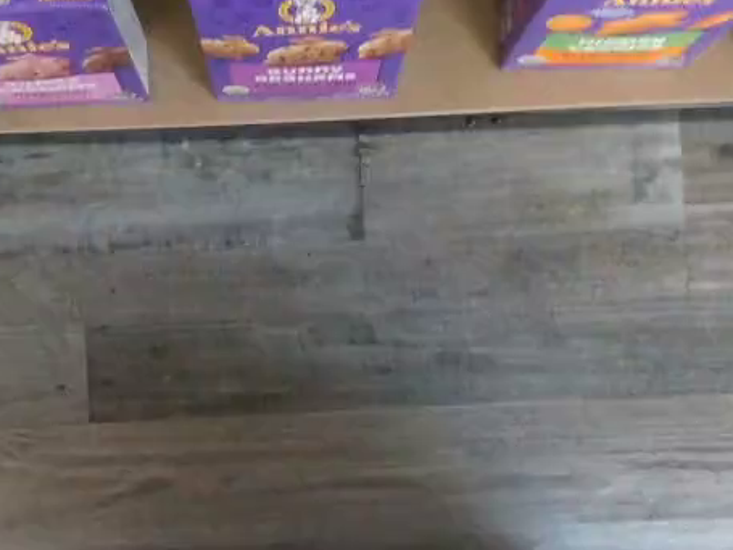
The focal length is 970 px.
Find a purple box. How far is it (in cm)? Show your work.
Position in the image: (279, 39)
Edge pixels: (202, 41), (409, 41)
Span in the image = 409 − 202 = 207 px
Real span ≈ 13.7 cm
Distance from the camera = focal length × real span / span in the image = 970 × 13.7 / 207 = 64.2 cm
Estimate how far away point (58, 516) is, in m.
0.826
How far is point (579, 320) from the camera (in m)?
0.808
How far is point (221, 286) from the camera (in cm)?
82.5
